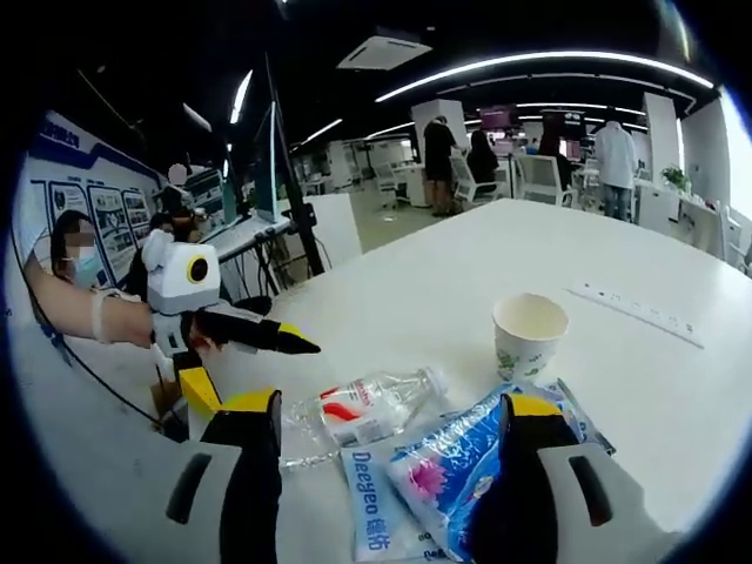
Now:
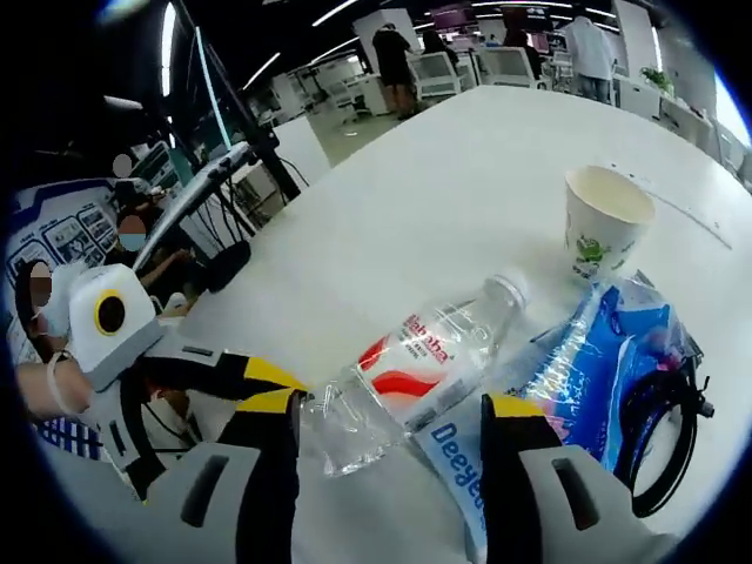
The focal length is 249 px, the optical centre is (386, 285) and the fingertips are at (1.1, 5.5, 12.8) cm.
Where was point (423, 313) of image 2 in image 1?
[366, 378]
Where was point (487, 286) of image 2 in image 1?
[418, 372]
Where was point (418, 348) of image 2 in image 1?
[355, 395]
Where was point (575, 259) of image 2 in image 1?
[495, 364]
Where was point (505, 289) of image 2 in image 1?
[427, 378]
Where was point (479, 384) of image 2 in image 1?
[395, 435]
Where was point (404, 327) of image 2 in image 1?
[353, 383]
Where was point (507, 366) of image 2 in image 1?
[419, 428]
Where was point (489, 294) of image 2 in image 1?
[418, 378]
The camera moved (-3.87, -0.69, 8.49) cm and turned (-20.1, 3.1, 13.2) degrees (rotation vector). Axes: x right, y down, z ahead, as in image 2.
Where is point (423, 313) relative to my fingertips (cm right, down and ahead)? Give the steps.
Same point in image 1: (366, 378)
Lens distortion: small
With the camera's turn undone = (366, 378) rotated by (20.1, -3.1, -13.2) degrees = (365, 291)
Disparity in x = 365 - 423 = -58 px
Pixels from centre = 365 - 386 = -21 px
Depth = (focal length · move right - pixels from centre · move ahead) / disparity = (249 · (-3.87) - (-21) · 8.49) / (-58) = (-963.63 - (-178.29)) / (-58) = -785.34 / (-58) = 13.5 cm
Right of the camera = (x - centre x) · depth / focal length = (423 - 386) · 13.5 / 249 = 2.0 cm
Down from the camera = (y - centre y) · depth / focal length = (313 - 285) · 13.5 / 249 = 1.5 cm
From the fingertips = (right, down, depth) - fingertips = (2.0, 1.5, 13.5) - (1.1, 5.5, 12.8) = (0.9, -4.0, 0.7) cm
Between the fingers? no
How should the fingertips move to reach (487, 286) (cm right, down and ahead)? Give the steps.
Same point in image 1: (418, 372)
Lens distortion: small
With the camera's turn undone = (418, 372) rotated by (20.1, -3.1, -13.2) degrees = (411, 274)
Disparity in x = 411 - 487 = -76 px
Pixels from centre = 411 - 386 = 25 px
Depth = (focal length · move right - pixels from centre · move ahead) / disparity = (249 · (-3.87) - 25 · 8.49) / (-76) = (-963.63 - 212.25) / (-76) = -1175.88 / (-76) = 15.5 cm
Right of the camera ≈ 6.6 cm
Down from the camera ≈ 0.0 cm
From the fingertips = (right, down, depth) - fingertips = (6.6, 0.0, 15.5) - (1.1, 5.5, 12.8) = (5.5, -5.5, 2.7) cm
Between the fingers? no
